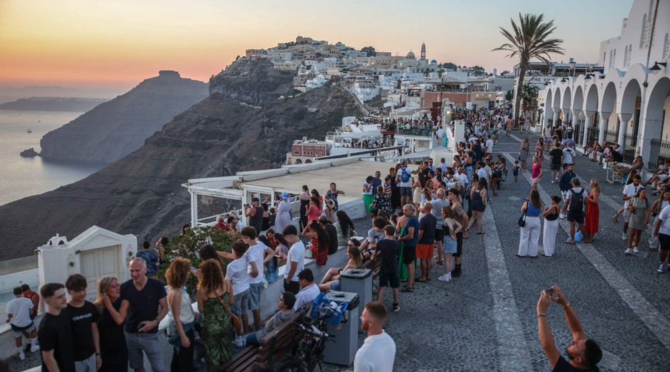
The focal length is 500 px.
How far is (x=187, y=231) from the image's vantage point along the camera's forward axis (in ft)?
25.8

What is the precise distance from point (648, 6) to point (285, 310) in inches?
867

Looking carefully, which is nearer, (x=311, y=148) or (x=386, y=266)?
(x=386, y=266)

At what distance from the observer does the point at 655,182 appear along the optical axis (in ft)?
42.8

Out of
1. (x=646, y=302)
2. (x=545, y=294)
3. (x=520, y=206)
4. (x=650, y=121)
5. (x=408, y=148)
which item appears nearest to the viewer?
(x=545, y=294)

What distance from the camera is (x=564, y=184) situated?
42.3ft

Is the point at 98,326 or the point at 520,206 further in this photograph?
the point at 520,206

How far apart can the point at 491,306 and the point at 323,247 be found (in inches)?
103

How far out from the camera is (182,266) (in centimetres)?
476

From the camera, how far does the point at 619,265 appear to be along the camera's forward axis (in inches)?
355

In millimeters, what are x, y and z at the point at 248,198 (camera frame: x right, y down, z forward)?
(-3281, 472, 18969)

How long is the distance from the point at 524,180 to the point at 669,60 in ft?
19.9

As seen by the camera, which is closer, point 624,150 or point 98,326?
point 98,326

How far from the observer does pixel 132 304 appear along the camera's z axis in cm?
460

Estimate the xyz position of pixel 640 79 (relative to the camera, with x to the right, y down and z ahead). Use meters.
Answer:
(11.58, -4.05, 18.84)

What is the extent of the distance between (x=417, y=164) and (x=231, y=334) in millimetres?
20316

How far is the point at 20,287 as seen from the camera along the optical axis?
806 centimetres

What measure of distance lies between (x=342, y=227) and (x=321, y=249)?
4.17 feet

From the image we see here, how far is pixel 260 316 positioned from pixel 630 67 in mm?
19661

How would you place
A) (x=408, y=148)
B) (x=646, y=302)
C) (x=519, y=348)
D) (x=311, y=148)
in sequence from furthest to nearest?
1. (x=311, y=148)
2. (x=408, y=148)
3. (x=646, y=302)
4. (x=519, y=348)

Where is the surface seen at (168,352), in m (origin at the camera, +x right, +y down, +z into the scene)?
(-1.75, 1.76, 5.25)

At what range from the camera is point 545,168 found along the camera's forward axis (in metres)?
20.0

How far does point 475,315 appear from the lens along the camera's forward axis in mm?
6988
